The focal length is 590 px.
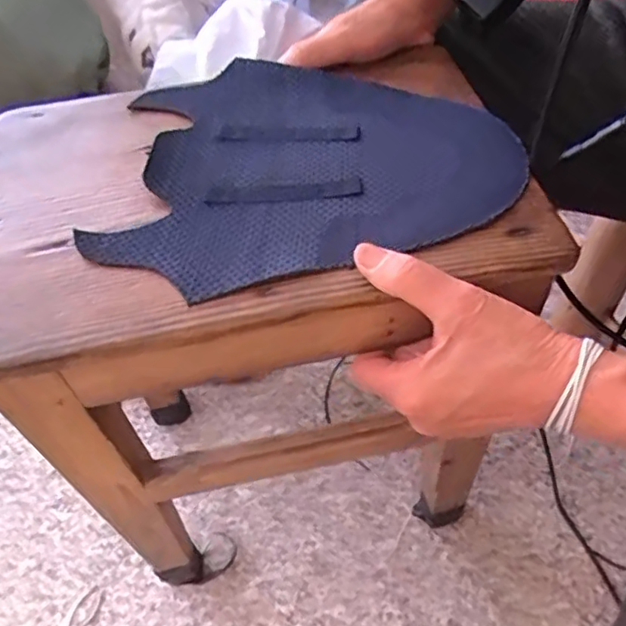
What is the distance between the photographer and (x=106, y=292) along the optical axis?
31.0 centimetres

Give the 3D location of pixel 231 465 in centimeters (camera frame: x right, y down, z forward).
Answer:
(-5.9, 11.1, 42.9)

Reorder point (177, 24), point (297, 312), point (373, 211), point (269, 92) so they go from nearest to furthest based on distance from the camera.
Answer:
point (297, 312) < point (373, 211) < point (269, 92) < point (177, 24)

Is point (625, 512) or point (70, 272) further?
point (625, 512)

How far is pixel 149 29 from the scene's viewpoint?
1.076 metres

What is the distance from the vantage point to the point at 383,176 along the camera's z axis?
35.3 cm

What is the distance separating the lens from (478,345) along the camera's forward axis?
284mm

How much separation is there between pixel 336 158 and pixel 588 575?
500 mm

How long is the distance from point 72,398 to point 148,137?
0.178m

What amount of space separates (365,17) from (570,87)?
189mm

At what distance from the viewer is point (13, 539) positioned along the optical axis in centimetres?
64.3

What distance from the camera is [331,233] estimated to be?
12.80 inches

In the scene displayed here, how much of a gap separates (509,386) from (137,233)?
0.215m

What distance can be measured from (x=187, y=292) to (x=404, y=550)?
43.5 cm

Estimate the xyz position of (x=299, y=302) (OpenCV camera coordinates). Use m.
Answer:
(-0.007, -0.006, 0.300)

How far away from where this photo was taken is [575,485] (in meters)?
0.650

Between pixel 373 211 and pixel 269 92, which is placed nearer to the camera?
pixel 373 211

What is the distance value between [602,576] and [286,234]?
508 millimetres

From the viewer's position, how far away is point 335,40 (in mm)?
419

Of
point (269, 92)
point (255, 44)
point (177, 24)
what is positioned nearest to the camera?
point (269, 92)

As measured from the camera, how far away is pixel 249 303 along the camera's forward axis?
299mm

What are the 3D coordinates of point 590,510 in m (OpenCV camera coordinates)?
(0.298, 0.212, 0.634)

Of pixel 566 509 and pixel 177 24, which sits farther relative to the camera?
pixel 177 24
